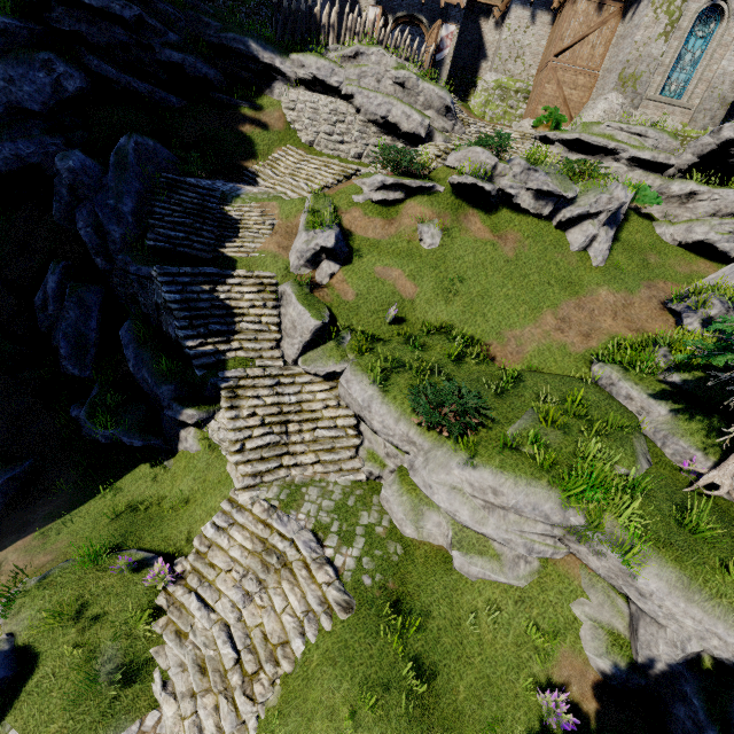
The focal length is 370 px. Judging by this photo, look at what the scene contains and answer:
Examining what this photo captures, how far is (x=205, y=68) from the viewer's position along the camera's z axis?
58.2 feet

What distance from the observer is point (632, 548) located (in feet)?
22.0

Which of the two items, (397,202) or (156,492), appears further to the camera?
(397,202)

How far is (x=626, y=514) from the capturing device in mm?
6922

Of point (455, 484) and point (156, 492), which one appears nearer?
point (455, 484)

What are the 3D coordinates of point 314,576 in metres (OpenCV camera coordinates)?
(-1.16, 4.64, 8.14)

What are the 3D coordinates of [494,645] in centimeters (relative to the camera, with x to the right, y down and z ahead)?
(256, 557, 736)

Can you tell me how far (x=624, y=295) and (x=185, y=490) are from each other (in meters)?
17.4

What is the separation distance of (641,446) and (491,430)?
160 inches

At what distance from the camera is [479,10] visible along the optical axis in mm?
25547

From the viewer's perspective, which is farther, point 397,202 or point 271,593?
point 397,202

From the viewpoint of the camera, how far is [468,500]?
8211 mm

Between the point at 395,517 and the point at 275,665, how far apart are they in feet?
13.1

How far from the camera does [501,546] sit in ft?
26.9

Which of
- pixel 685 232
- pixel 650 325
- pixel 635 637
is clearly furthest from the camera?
pixel 685 232

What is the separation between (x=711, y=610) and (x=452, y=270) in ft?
39.2

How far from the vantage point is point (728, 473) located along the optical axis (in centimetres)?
827

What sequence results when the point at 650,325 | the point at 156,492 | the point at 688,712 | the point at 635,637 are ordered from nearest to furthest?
the point at 688,712 → the point at 635,637 → the point at 156,492 → the point at 650,325

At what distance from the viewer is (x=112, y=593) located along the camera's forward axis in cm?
833

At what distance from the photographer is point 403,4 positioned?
78.2 ft

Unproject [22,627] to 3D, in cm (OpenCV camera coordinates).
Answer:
(-719, 545, 766)

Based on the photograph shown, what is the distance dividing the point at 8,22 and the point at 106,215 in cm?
768

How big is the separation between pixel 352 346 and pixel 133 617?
8818 millimetres
